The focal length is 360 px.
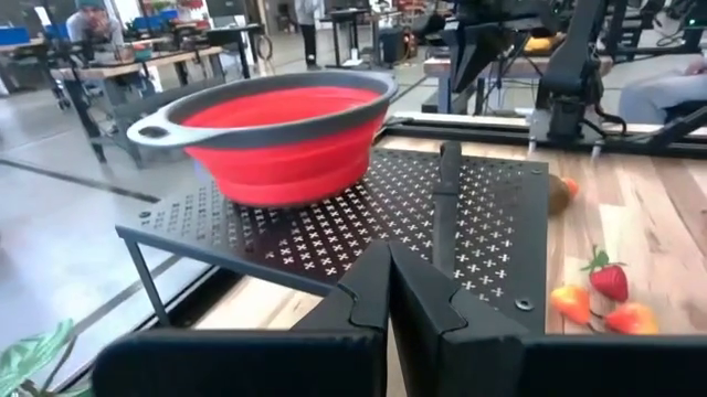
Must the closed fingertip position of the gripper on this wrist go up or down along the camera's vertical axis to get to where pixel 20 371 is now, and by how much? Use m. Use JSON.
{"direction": "down", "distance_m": 0.065}

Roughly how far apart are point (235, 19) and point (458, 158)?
4543 mm

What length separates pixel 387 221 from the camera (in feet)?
0.881

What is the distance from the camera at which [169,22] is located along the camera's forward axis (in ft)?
12.113

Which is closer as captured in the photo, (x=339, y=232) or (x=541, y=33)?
(x=339, y=232)

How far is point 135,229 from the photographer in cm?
28.8

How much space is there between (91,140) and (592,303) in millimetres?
4117

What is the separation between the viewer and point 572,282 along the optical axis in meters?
0.384

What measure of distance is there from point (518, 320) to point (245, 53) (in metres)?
4.717

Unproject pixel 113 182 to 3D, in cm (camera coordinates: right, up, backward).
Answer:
(-200.3, 16.3, -292.8)

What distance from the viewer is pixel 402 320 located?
8.4cm

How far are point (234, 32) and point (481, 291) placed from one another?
4344 millimetres

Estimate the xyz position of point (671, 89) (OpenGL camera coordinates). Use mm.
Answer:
(1604, 573, -1798)

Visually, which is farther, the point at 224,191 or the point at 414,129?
the point at 414,129

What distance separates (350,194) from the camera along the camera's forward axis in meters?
0.309

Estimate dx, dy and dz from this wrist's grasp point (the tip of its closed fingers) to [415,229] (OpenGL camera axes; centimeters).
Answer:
(3.3, -0.1, -14.6)

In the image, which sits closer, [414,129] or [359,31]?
[414,129]

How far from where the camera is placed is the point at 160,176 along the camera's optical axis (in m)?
2.943

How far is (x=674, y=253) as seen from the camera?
1.343 feet

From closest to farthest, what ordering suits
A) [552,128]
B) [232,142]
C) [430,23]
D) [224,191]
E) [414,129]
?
[232,142] → [224,191] → [430,23] → [552,128] → [414,129]

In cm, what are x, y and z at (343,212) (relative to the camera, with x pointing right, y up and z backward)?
(-1.0, -0.8, -28.5)

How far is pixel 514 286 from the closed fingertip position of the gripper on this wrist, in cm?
12.1

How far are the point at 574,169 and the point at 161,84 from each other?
4.043m

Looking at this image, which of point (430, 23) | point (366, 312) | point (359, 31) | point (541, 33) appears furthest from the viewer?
point (359, 31)

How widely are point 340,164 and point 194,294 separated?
259mm

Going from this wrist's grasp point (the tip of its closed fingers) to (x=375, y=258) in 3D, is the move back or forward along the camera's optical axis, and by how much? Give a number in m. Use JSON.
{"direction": "back", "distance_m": 0.019}

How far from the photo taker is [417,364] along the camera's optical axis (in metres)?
0.075
